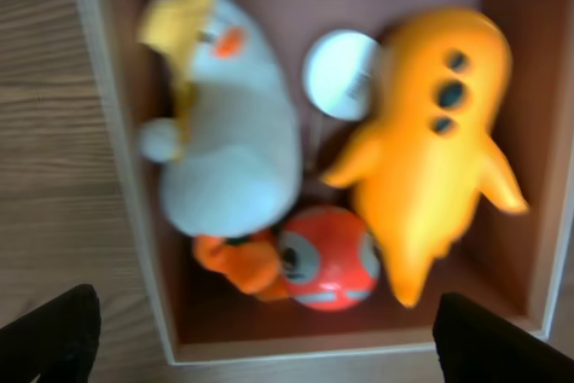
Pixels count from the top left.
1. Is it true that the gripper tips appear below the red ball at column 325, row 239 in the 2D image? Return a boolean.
true
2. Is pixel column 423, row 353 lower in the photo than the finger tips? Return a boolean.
true
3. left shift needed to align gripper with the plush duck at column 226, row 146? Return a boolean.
true
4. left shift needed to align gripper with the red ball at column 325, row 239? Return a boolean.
false
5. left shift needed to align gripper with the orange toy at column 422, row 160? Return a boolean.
false
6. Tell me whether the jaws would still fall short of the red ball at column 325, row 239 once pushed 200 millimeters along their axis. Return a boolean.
false
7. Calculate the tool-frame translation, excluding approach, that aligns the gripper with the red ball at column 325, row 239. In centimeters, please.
right by 2.9 centimeters; down by 5.1 centimeters
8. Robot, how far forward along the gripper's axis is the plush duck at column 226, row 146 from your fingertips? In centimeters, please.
around 10.2 centimeters
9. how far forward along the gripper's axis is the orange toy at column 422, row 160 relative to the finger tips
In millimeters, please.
around 100 millimeters
